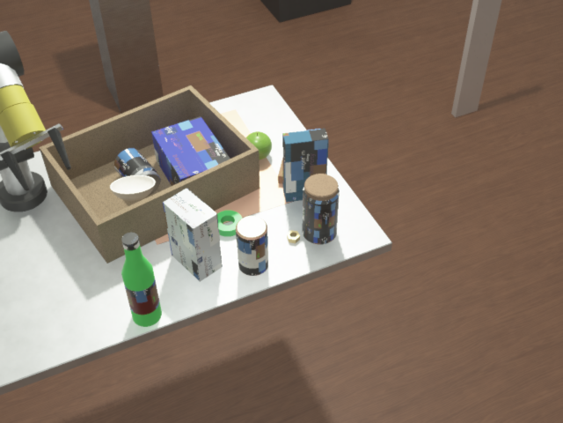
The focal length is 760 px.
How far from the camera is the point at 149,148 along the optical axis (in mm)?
1903

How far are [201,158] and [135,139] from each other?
229 mm

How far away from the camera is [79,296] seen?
5.199ft

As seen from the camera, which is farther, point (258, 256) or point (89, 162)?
point (89, 162)

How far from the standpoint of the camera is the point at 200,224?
150.0 cm

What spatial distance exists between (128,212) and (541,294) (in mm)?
1607

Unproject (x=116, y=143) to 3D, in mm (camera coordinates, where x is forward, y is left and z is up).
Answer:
(1843, 399, 165)

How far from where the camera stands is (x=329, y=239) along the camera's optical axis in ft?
5.474

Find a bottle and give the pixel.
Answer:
(140,284)

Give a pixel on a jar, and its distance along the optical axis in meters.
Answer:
(135, 166), 1.754 meters

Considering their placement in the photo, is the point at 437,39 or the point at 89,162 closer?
the point at 89,162

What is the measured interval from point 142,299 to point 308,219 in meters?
0.395

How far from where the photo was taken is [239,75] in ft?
11.516

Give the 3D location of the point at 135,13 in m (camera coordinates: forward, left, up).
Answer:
(3.025, 0.582, 0.785)

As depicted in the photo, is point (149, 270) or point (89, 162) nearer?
point (149, 270)

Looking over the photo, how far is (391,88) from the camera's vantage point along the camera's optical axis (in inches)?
135.07

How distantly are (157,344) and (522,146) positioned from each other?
1.702 meters

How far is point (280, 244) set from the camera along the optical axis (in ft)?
5.516

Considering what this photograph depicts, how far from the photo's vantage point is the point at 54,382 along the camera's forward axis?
2.385 m
